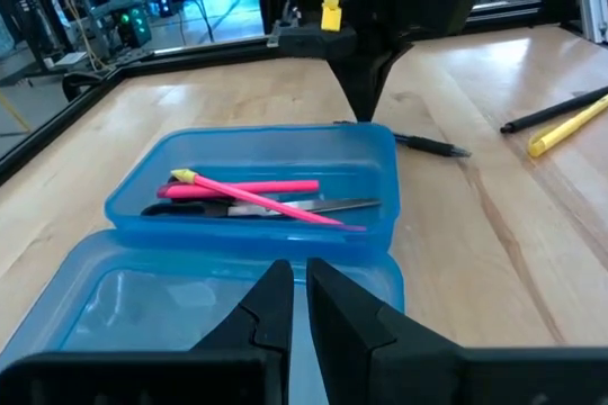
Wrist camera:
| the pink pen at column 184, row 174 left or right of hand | left |
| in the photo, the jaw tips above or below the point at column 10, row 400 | above |
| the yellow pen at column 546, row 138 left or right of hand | right |
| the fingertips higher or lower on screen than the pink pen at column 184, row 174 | lower |
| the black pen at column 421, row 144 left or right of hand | right |
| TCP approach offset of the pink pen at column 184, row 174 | 21.0 cm |
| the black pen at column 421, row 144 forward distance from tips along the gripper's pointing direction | 24.3 cm |
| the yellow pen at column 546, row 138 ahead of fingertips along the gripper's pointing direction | 21.0 cm |
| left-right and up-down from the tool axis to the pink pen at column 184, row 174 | left: 7.7 cm, down: 2.6 cm |
